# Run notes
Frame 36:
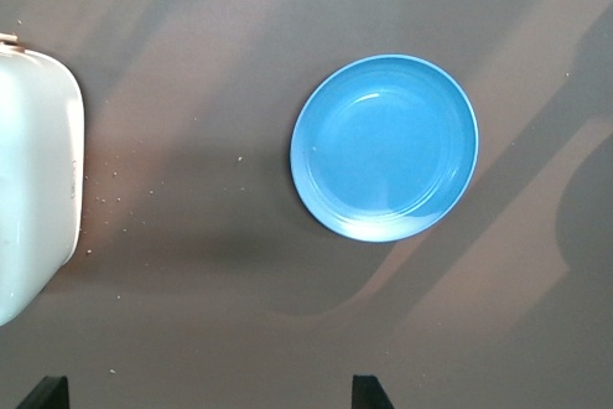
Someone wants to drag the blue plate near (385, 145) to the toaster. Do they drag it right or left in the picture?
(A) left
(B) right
A
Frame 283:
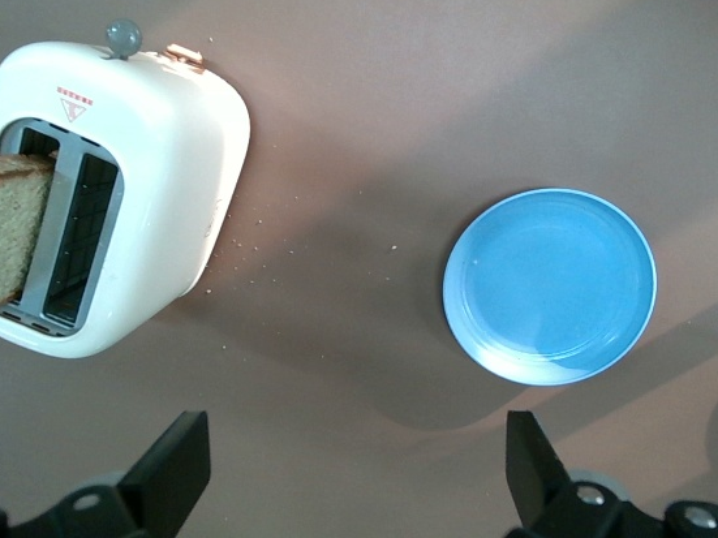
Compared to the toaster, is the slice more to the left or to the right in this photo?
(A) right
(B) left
B
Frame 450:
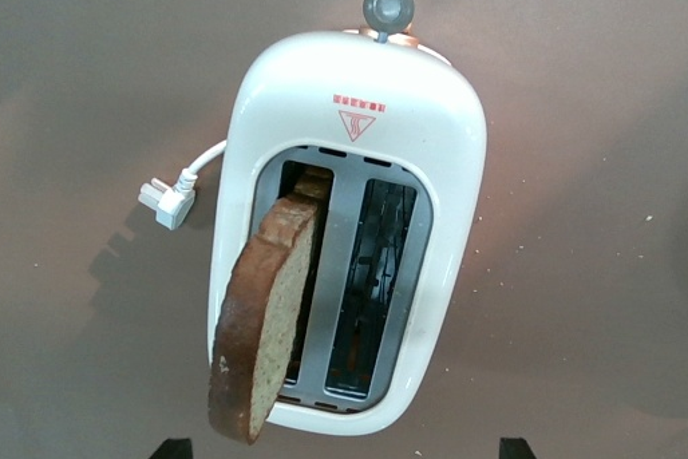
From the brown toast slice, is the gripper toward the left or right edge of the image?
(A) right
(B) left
A
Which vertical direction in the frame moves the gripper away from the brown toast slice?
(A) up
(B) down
B
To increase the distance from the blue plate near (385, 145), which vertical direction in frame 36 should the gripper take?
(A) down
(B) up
A
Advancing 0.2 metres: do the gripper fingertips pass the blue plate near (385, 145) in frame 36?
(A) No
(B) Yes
A
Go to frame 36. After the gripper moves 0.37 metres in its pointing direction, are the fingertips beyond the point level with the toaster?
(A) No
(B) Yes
B
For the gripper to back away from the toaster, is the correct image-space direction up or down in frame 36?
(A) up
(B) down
B
